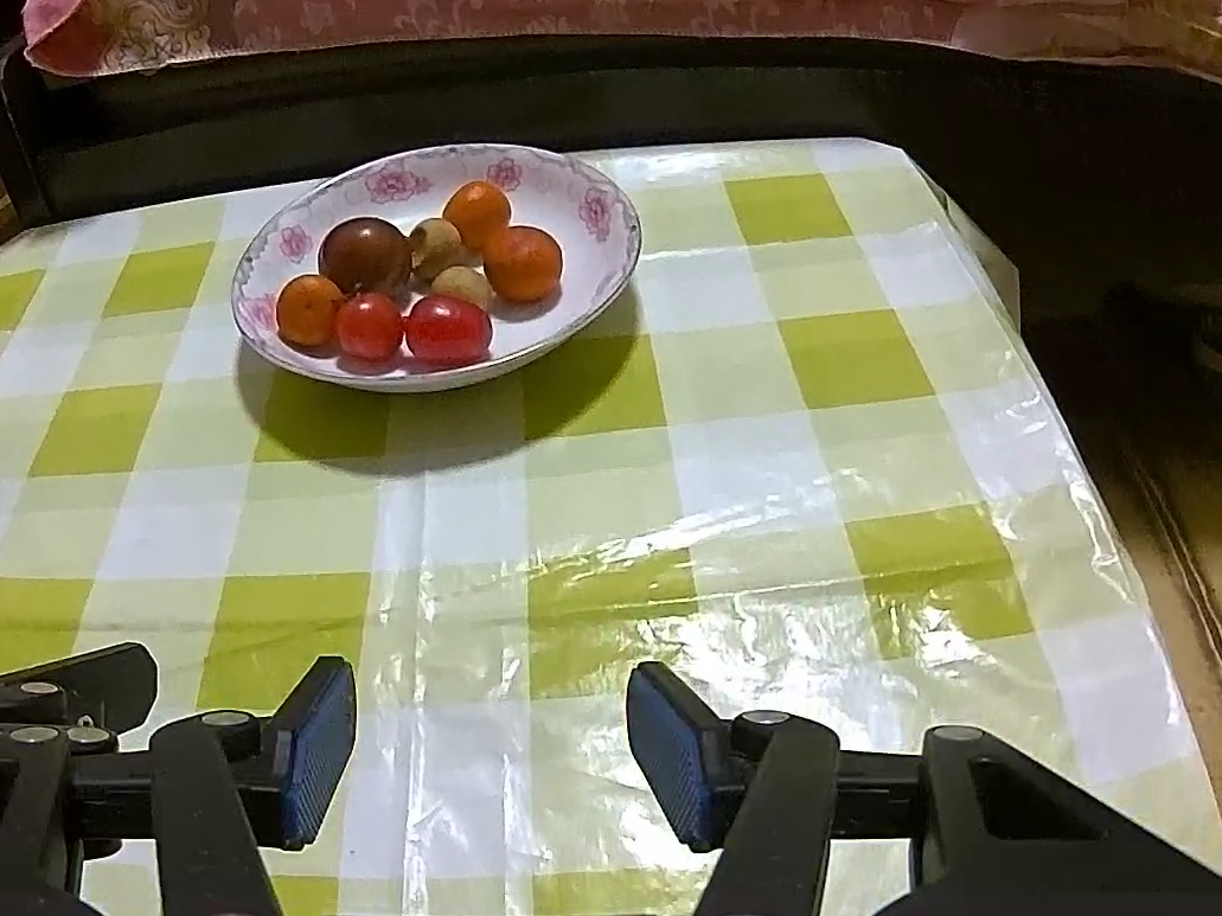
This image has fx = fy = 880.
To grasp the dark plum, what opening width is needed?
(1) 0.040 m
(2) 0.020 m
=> 1
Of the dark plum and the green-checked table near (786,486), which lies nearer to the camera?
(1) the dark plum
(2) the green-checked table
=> 2
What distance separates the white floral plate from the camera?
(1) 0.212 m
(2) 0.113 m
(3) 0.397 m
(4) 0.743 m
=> 3
